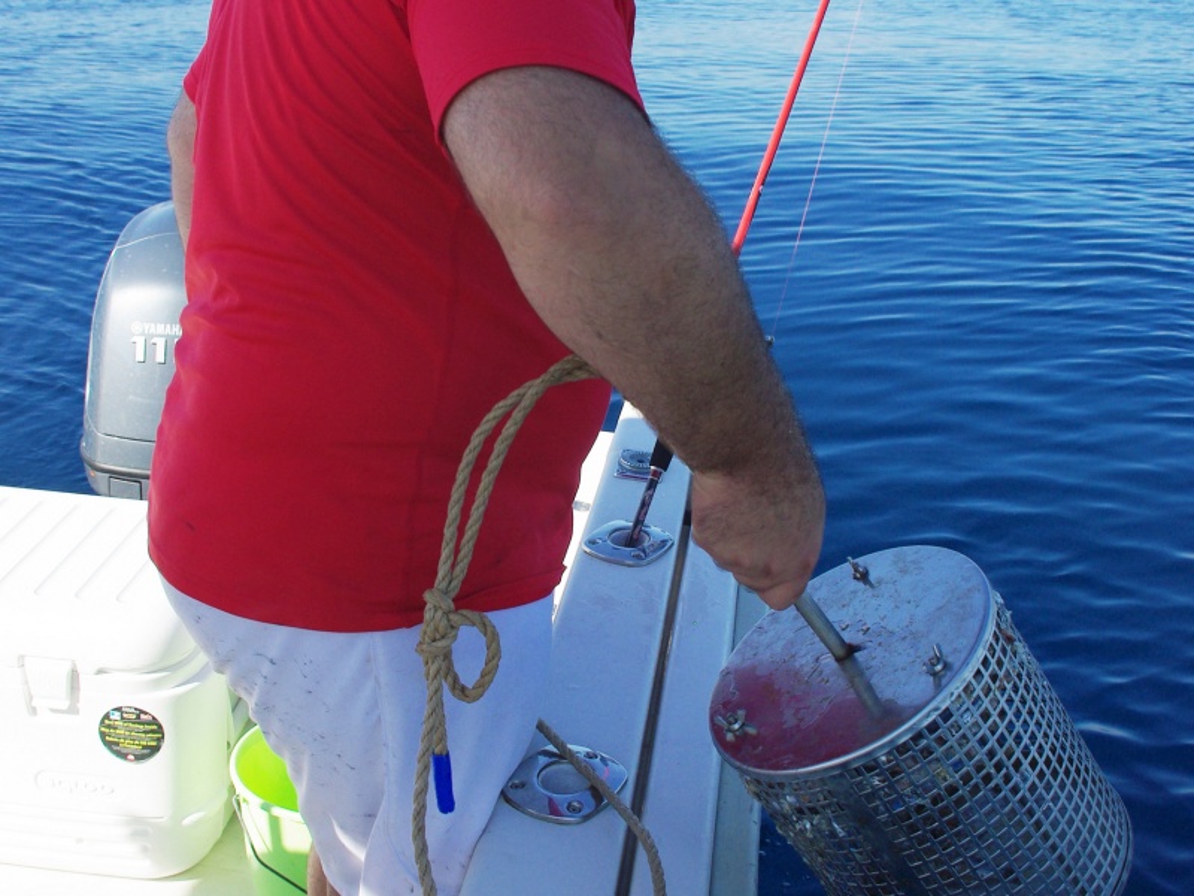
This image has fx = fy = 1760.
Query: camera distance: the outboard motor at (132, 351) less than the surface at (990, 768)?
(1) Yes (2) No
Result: 2
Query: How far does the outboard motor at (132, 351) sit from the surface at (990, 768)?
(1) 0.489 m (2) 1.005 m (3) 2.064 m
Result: 3
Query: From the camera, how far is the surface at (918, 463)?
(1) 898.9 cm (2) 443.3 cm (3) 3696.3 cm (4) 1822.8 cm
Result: 2
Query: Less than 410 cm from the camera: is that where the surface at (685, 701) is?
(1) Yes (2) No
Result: 1
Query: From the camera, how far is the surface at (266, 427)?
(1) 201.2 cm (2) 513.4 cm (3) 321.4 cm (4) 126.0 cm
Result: 1
